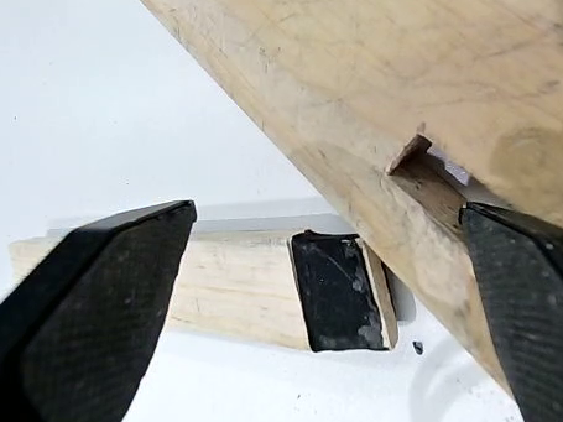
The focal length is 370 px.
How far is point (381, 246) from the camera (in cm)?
11.3
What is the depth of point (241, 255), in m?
0.143
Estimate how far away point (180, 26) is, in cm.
14.6
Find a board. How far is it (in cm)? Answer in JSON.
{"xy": [241, 287], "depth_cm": 14.5}
